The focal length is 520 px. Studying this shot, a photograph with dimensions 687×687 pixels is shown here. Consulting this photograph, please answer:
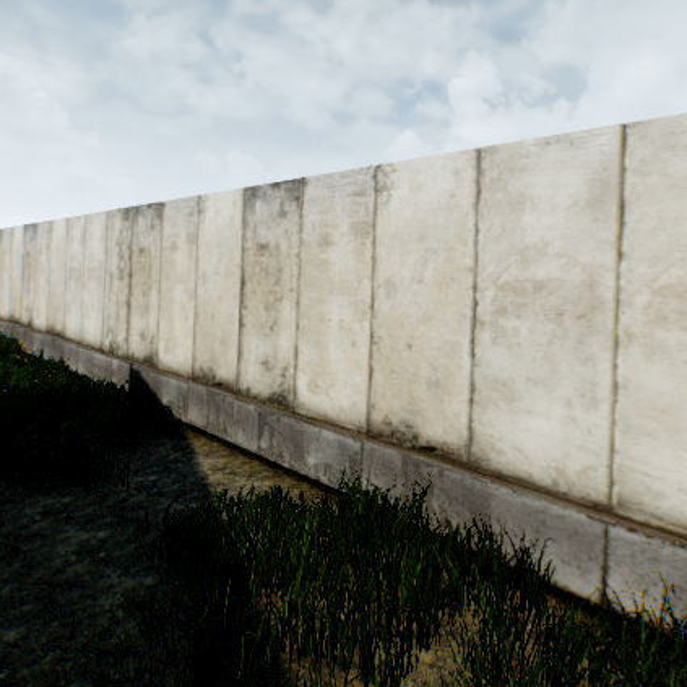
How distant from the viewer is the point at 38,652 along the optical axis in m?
3.65

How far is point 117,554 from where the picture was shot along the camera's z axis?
487 cm

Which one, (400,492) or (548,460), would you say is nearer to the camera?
(548,460)

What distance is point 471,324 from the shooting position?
4.86m

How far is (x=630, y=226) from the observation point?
388 centimetres

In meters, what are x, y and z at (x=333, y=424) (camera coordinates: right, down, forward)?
(-0.12, 0.91, 6.19)

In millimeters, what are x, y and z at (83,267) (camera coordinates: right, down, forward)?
(-5917, -1758, 11461)

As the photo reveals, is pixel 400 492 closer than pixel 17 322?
Yes

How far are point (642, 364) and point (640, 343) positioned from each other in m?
0.15

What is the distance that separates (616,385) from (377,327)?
235 centimetres

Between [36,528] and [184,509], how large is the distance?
4.62ft

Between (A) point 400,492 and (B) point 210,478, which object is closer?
(A) point 400,492

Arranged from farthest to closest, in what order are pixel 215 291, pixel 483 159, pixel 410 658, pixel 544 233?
pixel 215 291 → pixel 483 159 → pixel 544 233 → pixel 410 658

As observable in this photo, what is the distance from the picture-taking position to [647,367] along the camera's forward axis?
3.92 m

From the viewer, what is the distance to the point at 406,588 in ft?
14.1

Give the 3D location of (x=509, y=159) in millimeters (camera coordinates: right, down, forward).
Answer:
(1456, -1627, 4467)

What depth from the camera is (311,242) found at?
627 cm

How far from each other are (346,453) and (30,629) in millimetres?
3206

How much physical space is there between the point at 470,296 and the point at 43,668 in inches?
165

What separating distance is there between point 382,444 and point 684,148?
12.3 ft

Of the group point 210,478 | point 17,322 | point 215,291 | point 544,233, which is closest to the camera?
point 544,233

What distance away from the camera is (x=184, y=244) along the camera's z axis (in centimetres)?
836

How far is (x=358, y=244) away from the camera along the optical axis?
18.8 feet
